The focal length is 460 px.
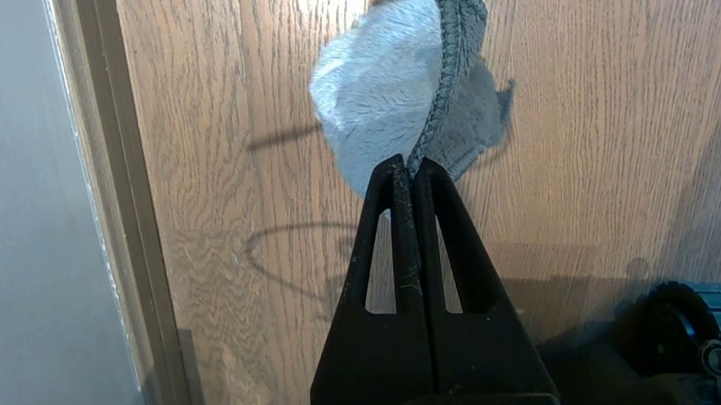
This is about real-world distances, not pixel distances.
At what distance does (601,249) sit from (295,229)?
1.141 feet

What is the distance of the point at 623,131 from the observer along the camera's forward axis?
1.517 feet

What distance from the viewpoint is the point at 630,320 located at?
55.5 centimetres

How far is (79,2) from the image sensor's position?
381 millimetres

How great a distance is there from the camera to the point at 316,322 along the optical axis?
58.0 centimetres

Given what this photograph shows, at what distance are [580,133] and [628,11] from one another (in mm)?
119

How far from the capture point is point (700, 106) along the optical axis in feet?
1.467

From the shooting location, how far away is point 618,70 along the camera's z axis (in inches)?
17.25

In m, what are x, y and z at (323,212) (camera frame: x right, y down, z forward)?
(-0.041, 0.011, 0.516)

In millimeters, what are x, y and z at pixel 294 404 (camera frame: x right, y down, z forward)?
(-90, 278, 641)

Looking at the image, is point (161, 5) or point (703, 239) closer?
point (161, 5)

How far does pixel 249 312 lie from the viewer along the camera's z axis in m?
0.578

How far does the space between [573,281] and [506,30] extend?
0.299m

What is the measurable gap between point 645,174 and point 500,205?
0.152m

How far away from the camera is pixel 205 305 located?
0.577 m

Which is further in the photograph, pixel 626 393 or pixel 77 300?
pixel 77 300
